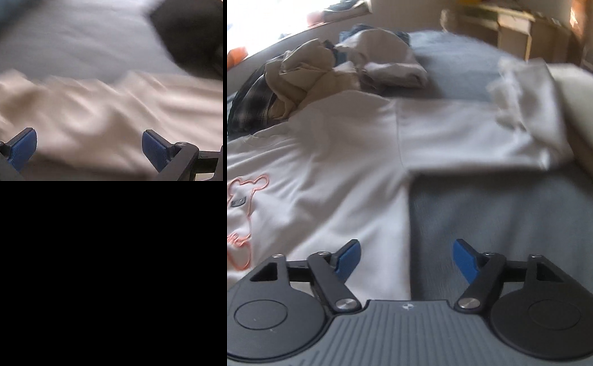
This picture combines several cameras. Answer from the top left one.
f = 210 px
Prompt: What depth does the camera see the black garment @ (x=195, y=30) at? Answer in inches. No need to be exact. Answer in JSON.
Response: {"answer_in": 17}

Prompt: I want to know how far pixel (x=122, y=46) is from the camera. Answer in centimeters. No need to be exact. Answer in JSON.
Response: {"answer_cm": 50}

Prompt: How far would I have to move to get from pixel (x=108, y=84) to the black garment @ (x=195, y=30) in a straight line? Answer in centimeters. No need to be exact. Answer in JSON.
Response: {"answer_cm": 23}

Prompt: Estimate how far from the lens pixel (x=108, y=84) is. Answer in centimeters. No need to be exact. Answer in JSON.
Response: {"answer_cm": 39}

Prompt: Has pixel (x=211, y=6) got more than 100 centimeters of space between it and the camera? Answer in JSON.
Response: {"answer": false}

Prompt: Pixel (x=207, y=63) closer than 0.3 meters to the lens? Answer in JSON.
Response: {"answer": false}

